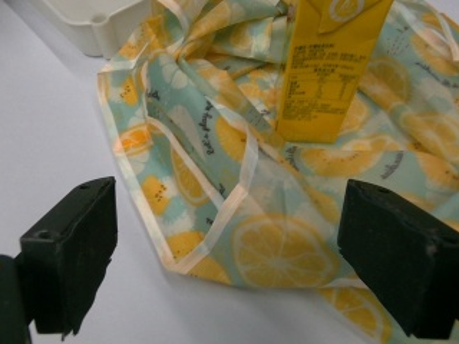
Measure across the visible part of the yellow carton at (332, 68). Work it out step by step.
Real span ≈ 4.0 cm
Edge pixels: (287, 59), (360, 74)
Span in pixels = √((360 - 287)² + (74 - 59)²) = 75 px
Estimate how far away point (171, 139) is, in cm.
20.1
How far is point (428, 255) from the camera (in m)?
0.064
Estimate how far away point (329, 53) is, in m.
0.161
